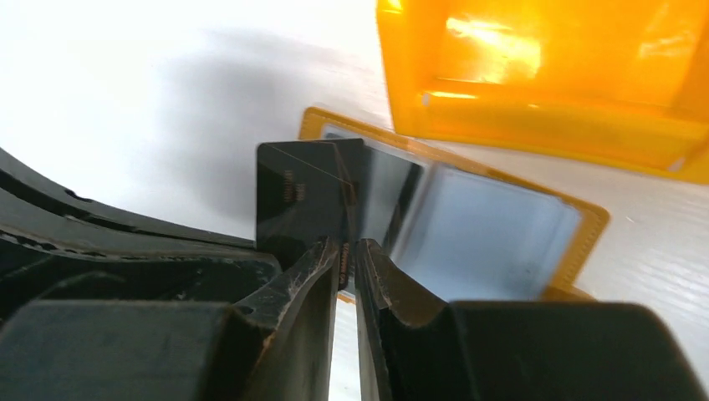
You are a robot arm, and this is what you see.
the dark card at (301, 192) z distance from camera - 15.6 cm
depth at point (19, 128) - 27.9 cm
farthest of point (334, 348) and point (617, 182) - Point (334, 348)
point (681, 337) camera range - 17.1 cm
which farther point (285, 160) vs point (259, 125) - Point (259, 125)
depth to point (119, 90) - 23.9 cm
